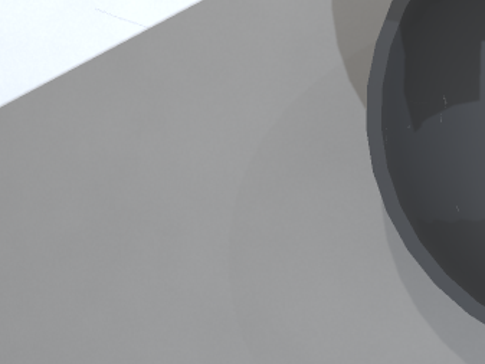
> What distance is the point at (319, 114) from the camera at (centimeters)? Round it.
19 centimeters
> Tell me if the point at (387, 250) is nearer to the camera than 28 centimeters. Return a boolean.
true
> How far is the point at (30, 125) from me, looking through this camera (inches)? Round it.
8 inches
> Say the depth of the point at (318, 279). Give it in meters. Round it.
0.20 meters
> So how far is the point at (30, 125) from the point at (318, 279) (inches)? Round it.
3 inches
